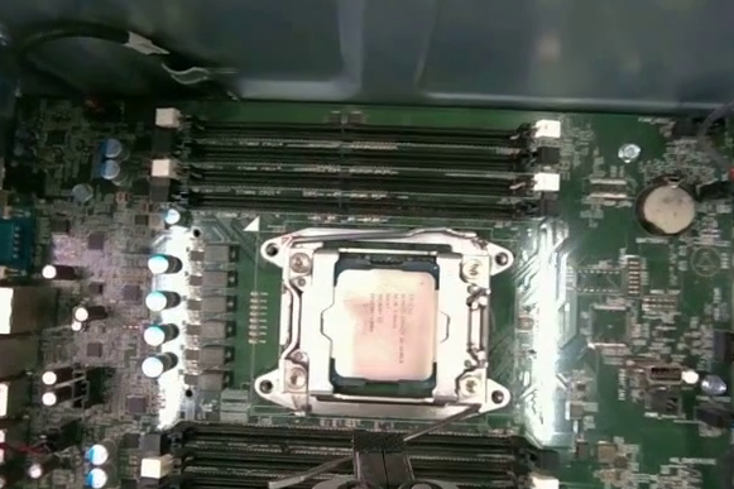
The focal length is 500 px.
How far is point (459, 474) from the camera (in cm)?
19.8
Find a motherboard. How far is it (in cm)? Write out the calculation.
Pixel: (283, 277)
Opposite edges: (52, 326), (729, 326)
Span in the image = 729 - 52 = 677 px
Physical span ≈ 28.0 cm
Distance = focal length · physical span / span in the image = 500 · 28.0 / 677 = 20.7 cm
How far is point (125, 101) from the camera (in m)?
0.213
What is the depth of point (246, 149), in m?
0.207
